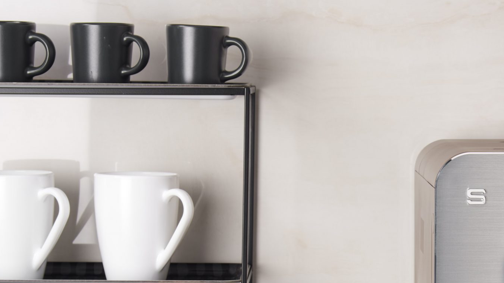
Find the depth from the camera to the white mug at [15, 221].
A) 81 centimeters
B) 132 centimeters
B
